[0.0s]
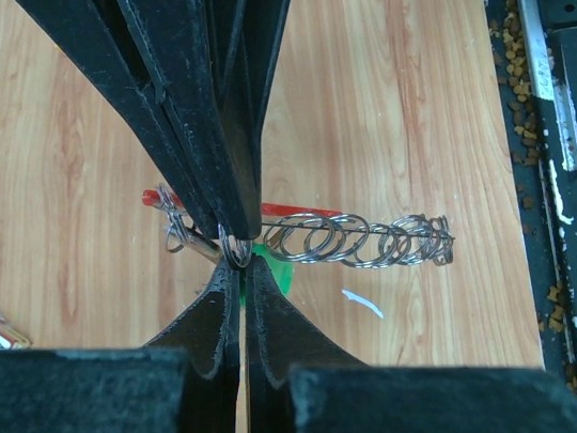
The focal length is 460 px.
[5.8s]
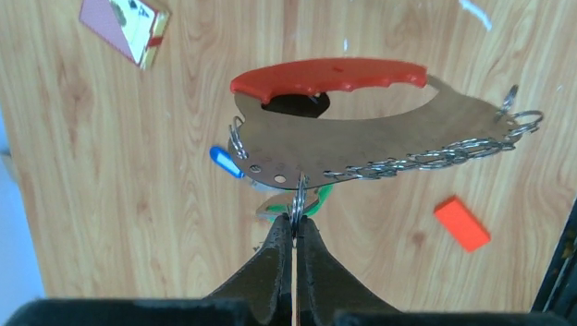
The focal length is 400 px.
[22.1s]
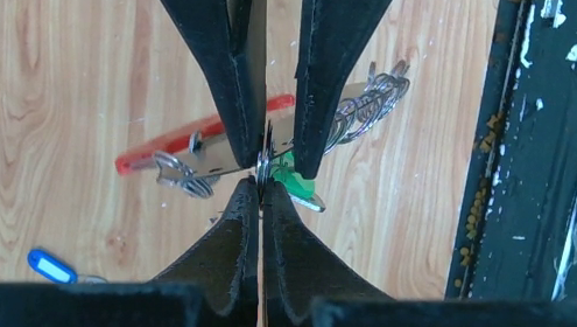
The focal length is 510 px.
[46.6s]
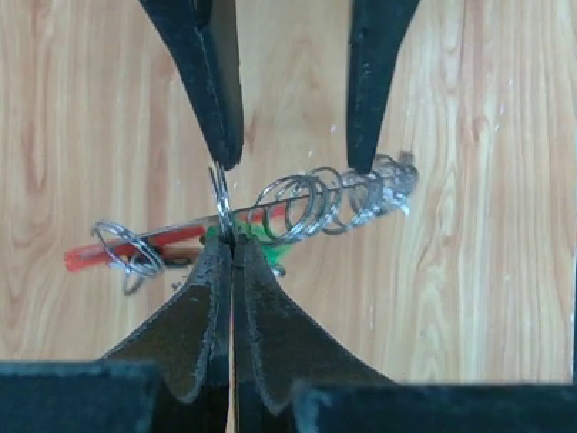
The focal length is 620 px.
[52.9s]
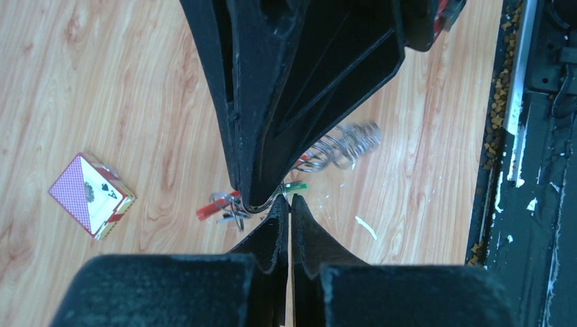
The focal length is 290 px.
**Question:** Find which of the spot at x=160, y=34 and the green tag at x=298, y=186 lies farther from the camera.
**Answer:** Of the spot at x=160, y=34 and the green tag at x=298, y=186, the camera is farther from the spot at x=160, y=34.

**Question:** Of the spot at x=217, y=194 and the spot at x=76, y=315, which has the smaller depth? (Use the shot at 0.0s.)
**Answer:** In the depth comparison of the spot at x=217, y=194 and the spot at x=76, y=315, the closer one is the spot at x=217, y=194.

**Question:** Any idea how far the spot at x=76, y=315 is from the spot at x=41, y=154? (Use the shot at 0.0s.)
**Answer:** The distance separating the spot at x=76, y=315 and the spot at x=41, y=154 is roughly 16.1 centimetres.

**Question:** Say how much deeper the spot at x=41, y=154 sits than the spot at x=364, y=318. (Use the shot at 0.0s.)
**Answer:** The range offset of the spot at x=41, y=154 beyond the spot at x=364, y=318 is 8.8 centimetres.

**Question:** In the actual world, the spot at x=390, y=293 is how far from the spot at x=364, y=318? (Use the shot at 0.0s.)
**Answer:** The straight-line distance between the spot at x=390, y=293 and the spot at x=364, y=318 is 2.6 centimetres.

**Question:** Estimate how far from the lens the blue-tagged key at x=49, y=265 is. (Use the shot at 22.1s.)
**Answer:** The blue-tagged key at x=49, y=265 sits 42.7 centimetres from the camera.

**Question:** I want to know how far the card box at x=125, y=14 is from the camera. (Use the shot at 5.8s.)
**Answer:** Measured from the camera, the card box at x=125, y=14 is 41.3 centimetres away.

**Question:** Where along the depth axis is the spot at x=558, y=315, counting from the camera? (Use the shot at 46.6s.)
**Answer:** The spot at x=558, y=315 is at a depth of 38.6 centimetres.

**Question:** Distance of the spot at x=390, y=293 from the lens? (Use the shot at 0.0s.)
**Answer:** The camera sees the spot at x=390, y=293 at a depth of 33.8 centimetres.

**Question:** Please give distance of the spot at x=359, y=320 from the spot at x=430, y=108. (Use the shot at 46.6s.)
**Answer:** distance from the spot at x=359, y=320 to the spot at x=430, y=108 is roughly 14.2 centimetres

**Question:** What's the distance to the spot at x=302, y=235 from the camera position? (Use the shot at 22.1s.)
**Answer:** The scene depth at the spot at x=302, y=235 is 10.3 centimetres.

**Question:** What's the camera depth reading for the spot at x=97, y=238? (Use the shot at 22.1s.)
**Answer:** The z-distance from the camera to the spot at x=97, y=238 is 42.9 centimetres.

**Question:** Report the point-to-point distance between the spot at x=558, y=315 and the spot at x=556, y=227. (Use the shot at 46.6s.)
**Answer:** The estimated distance from the spot at x=556, y=227 to the spot at x=558, y=315 is 5.3 centimetres.

